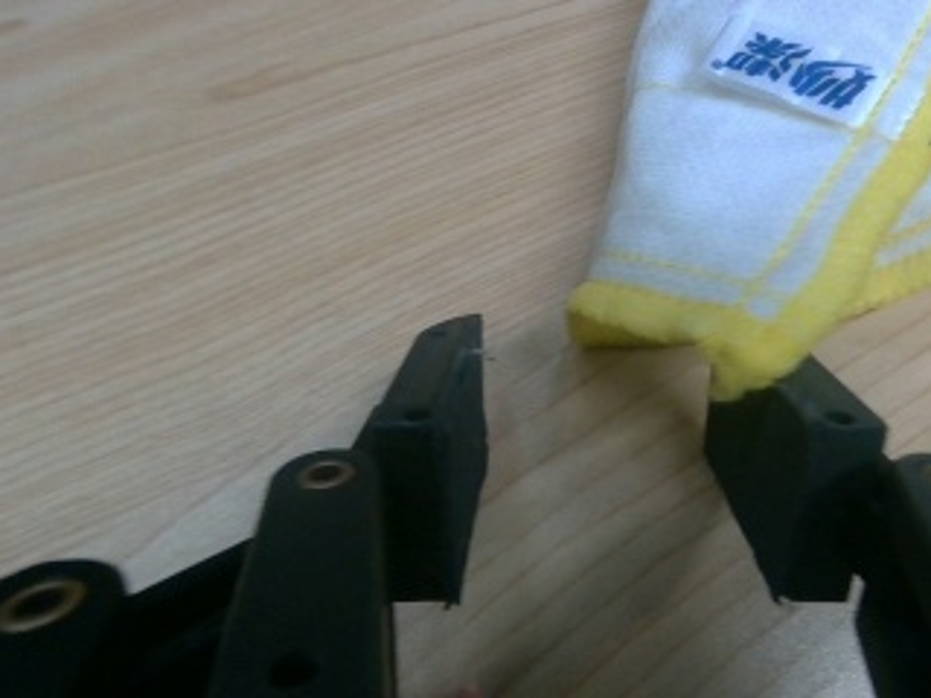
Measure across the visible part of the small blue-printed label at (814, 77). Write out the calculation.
Real span ≈ 2.3 cm
Endpoints: (716, 44), (873, 98)
Apparent span = √((873 - 716)² + (98 - 44)²) = 166 px
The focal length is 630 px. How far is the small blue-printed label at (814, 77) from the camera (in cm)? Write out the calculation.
Depth = focal length · real span / apparent span = 630 · 2.3 / 166 = 8.7 cm
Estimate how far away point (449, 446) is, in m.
0.073
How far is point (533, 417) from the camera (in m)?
0.112
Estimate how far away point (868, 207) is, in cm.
8.0
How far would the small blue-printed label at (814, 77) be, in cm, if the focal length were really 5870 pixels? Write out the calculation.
Depth = focal length · real span / apparent span = 5870 · 2.3 / 166 = 81.3 cm
